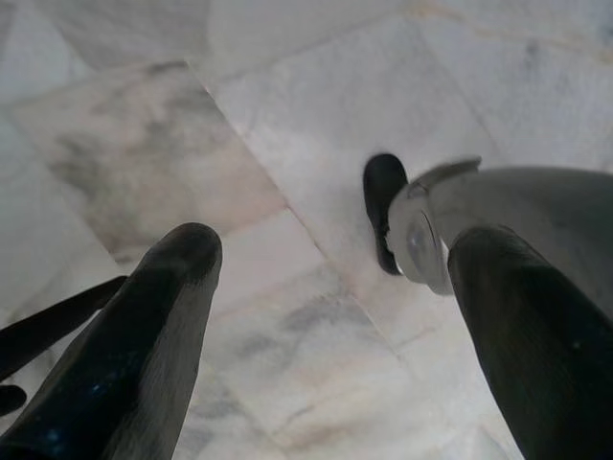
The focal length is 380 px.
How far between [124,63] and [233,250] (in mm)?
335

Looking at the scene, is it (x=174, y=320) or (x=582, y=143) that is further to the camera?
(x=582, y=143)

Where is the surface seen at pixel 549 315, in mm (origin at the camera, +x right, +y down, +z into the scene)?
(40, 14, 65)

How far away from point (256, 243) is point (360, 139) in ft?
0.75

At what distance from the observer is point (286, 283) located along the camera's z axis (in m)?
0.62

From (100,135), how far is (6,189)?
189 millimetres

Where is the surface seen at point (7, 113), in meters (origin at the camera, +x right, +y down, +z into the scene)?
(-0.489, -0.196, 0.612)

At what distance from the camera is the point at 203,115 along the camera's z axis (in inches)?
23.32

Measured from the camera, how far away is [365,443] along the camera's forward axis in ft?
2.13

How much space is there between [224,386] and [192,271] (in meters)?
0.63

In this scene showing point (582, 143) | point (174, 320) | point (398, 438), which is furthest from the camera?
point (398, 438)

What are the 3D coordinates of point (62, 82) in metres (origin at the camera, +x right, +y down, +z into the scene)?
(-0.391, -0.240, 0.599)

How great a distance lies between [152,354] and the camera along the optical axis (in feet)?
0.19

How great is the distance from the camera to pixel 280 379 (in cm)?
64.2

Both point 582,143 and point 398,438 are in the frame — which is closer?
point 582,143

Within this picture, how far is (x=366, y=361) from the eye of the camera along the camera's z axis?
2.067 feet

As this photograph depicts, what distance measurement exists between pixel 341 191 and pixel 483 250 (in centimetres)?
51.2

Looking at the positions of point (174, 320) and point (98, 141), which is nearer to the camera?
point (174, 320)

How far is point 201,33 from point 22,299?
53.4 cm

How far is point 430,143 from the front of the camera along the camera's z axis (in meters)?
0.58

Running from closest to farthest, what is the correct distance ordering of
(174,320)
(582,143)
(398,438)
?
(174,320) < (582,143) < (398,438)

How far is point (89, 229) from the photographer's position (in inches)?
24.70

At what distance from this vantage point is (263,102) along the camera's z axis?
0.58 meters
